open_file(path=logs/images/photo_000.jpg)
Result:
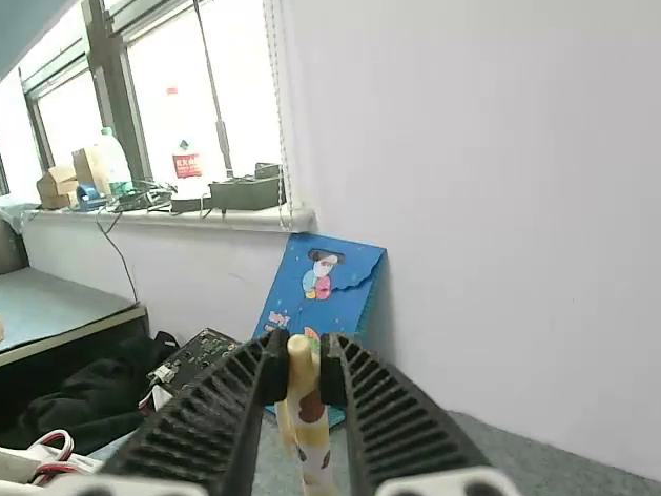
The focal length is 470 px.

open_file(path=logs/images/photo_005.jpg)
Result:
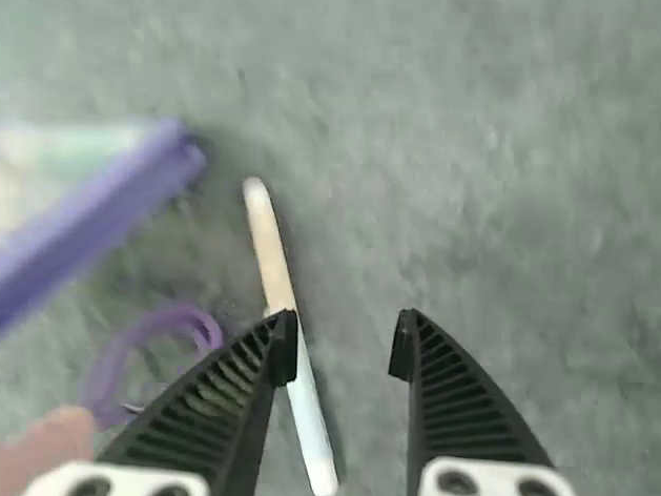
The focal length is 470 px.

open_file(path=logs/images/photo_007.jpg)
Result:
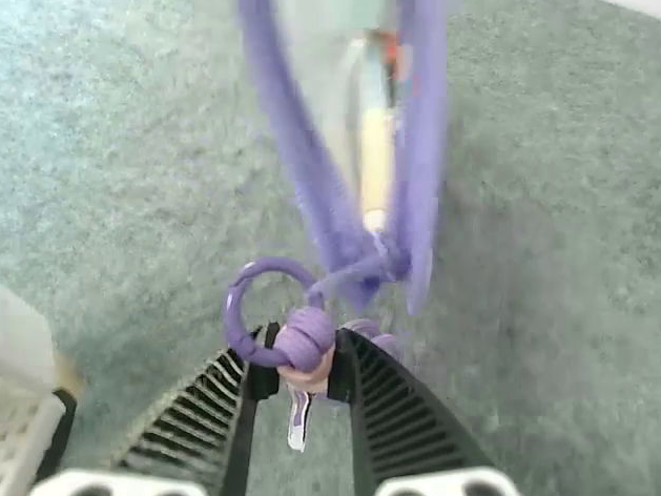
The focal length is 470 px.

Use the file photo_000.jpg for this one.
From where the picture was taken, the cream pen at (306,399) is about 12.6 cm away.
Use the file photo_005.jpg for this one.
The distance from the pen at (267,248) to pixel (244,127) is 6.9 cm.
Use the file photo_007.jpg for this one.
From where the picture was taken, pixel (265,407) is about 24.0 cm away.
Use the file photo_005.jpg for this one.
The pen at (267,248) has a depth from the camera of 21.7 cm.
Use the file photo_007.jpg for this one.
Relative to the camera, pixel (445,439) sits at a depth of 8.5 cm.
